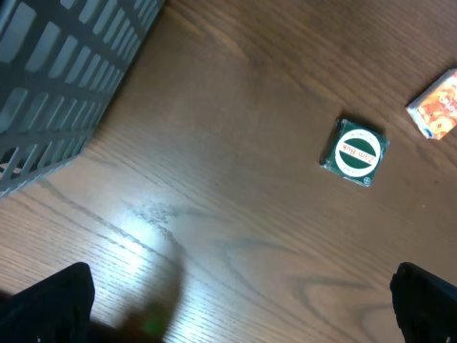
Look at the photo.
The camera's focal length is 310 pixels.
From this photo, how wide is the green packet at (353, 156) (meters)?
0.063
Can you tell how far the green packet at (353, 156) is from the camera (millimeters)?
362
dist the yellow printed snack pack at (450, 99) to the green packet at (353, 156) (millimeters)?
137
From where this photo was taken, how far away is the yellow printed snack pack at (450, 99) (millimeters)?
365
